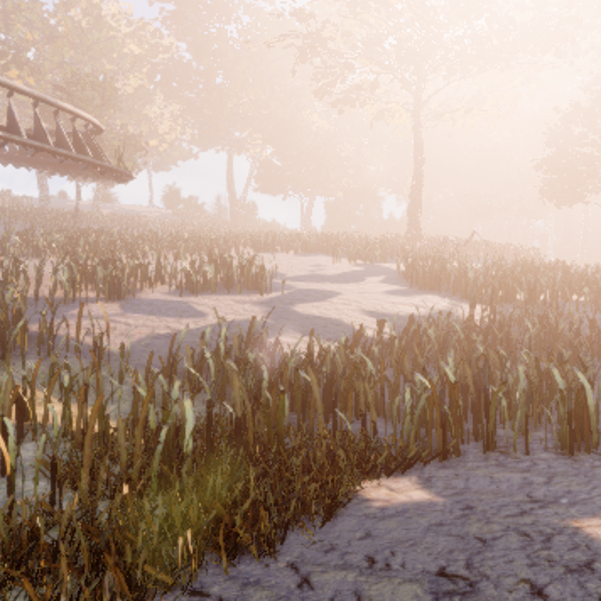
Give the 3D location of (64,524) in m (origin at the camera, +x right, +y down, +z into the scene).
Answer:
(-1.75, 1.65, 4.38)

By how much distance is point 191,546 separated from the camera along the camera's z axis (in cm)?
447

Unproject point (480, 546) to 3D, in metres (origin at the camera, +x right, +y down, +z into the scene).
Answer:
(1.47, 1.96, 4.53)

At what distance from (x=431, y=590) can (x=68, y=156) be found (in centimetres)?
1591

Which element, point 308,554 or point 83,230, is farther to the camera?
point 83,230

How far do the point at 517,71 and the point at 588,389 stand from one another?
109 ft

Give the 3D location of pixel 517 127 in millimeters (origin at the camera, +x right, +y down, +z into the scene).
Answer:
(25789, -20690, 60707)

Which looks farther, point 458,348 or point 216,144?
point 216,144

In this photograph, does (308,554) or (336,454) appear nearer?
(308,554)

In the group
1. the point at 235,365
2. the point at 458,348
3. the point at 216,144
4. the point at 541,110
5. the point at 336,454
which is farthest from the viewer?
the point at 216,144

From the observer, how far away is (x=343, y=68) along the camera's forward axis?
34046mm

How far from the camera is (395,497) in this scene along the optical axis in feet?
18.6

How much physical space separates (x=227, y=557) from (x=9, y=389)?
150 inches

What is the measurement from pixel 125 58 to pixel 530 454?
196 feet

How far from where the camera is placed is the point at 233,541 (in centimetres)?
462

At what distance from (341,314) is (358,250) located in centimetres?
1192

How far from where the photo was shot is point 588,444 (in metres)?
6.90

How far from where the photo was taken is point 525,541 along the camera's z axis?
4.59 m

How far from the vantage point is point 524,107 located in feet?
191

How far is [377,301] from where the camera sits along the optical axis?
17.8 metres

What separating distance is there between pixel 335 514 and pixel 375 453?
150 cm

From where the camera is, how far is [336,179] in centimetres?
6443

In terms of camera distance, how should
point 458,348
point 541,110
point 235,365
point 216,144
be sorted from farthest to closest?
point 216,144 > point 541,110 > point 458,348 > point 235,365
